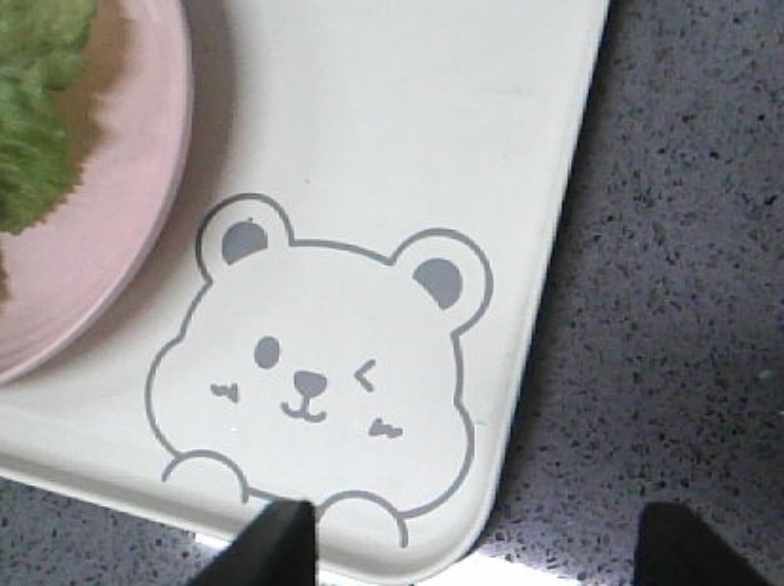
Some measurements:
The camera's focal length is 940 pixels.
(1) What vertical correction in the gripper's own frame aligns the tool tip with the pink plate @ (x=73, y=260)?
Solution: 2.2 cm down
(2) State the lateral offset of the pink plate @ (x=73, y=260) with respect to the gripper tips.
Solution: 14.0 cm to the left
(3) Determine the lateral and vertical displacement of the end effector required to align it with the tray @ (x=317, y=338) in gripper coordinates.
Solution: 5.1 cm to the left and 4.0 cm down
